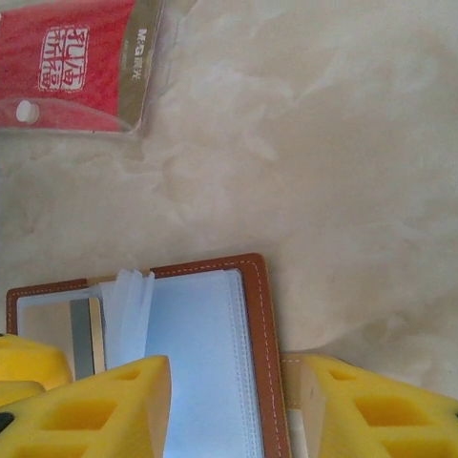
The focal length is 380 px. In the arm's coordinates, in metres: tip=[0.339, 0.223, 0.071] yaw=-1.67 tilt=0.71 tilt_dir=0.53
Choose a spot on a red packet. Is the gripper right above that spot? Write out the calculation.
Red packet: at (52, 62)
Going straight down, the gripper lands at: (305, 337)
Error right in the image ~ -0.136 m
Error up in the image ~ 0.144 m
Image right, in the arm's axes = (cos(yaw), sin(yaw)) = (cos(-1.67), sin(-1.67)) = (-0.099, -0.995)
Image up, in the arm's axes = (-sin(yaw), cos(yaw)) = (0.995, -0.099)
Move = error right * image right + error up * image up = -0.136 * (-0.099, -0.995) + 0.144 * (0.995, -0.099) = (0.157, 0.121) m
New position = tip + move = (0.339, 0.223) + (0.157, 0.121) = (0.496, 0.344) m
Distance to move = sqrt(0.157**2 + 0.121**2) = 0.198 m
Lined up (within 0.02 m)? 0.198 >= 0.02, so no
